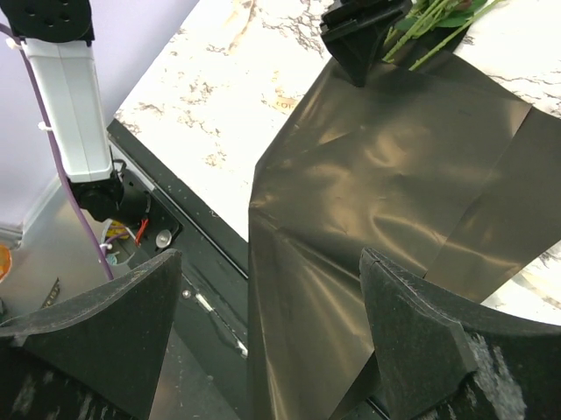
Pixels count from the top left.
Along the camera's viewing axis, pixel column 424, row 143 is 411 mm out.
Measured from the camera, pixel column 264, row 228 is 451 mm away.
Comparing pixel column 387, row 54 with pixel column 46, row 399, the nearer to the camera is pixel column 46, row 399.
